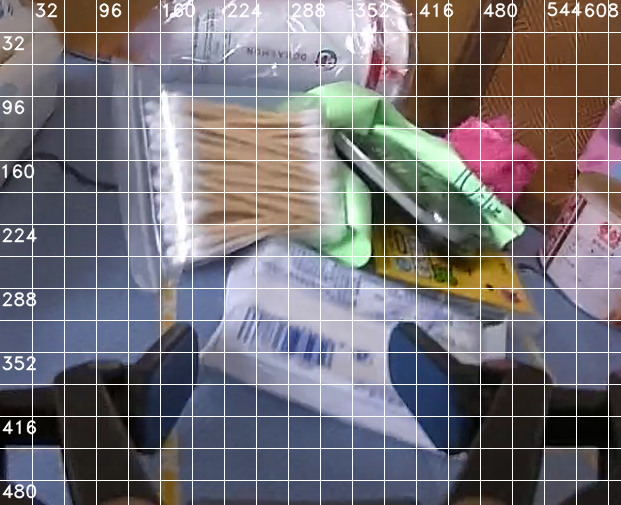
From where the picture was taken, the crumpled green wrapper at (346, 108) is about 26.6 centimetres away.
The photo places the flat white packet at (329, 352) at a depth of 18.3 centimetres.
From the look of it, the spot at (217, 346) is 17.4 centimetres from the camera.
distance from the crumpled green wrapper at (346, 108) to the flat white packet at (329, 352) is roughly 12.8 centimetres
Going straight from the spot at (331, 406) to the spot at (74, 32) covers 36.0 centimetres.
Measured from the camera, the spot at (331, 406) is 17.6 centimetres away.
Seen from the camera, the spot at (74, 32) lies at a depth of 40.2 centimetres.
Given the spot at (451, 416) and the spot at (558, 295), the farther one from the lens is the spot at (558, 295).
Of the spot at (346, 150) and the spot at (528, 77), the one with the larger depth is the spot at (528, 77).
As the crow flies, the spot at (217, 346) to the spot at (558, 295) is 20.3 centimetres.
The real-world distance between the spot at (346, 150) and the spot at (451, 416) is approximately 16.1 centimetres.
